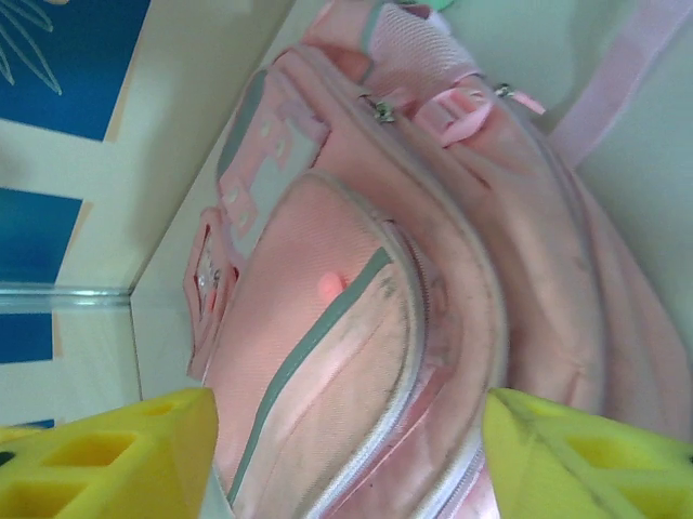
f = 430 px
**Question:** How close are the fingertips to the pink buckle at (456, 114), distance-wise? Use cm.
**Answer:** Roughly 18.2 cm.

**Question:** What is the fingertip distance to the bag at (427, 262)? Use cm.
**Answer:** I estimate 10.6 cm.

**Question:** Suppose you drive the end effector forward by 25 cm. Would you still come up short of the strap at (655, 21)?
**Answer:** No.

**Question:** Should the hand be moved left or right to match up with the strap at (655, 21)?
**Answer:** right

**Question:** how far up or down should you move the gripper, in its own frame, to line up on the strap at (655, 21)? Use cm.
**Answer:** Estimate: 8.6 cm up.

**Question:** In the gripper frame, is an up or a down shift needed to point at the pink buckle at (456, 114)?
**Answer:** The gripper should go up.

